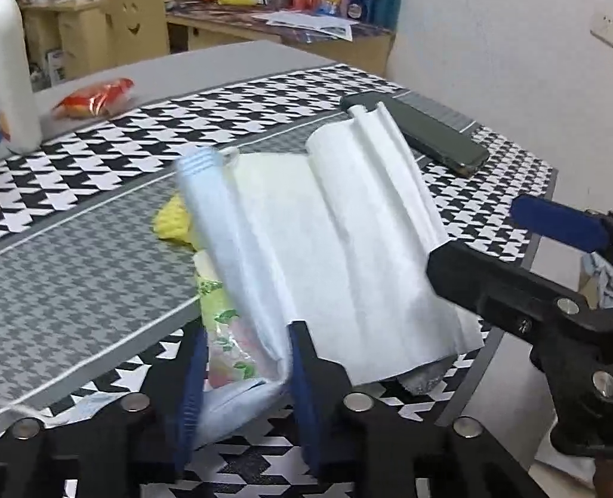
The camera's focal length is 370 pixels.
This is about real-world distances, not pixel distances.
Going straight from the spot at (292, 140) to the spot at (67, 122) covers 9 in.
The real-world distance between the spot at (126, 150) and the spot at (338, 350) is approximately 9 in.
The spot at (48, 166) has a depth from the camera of 9 in.
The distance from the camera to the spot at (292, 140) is 12 in.
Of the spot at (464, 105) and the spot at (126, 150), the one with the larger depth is the spot at (464, 105).
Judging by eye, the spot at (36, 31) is 64 in from the camera.
